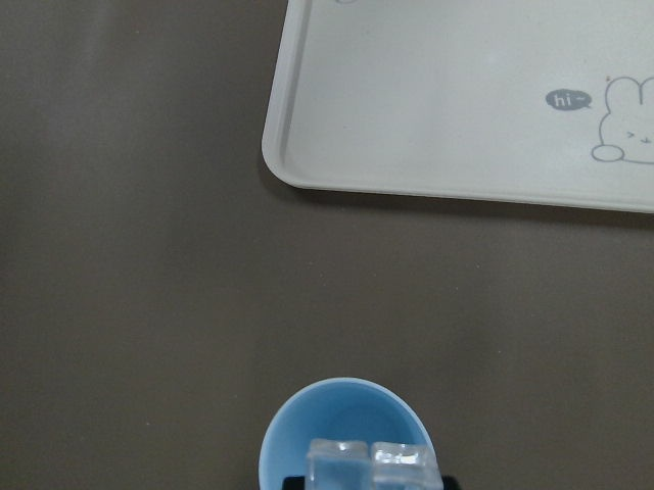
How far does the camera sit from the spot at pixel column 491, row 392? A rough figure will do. 276 mm.
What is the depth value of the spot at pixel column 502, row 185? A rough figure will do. 306 mm.
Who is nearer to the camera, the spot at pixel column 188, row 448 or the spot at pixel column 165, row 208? The spot at pixel column 188, row 448.
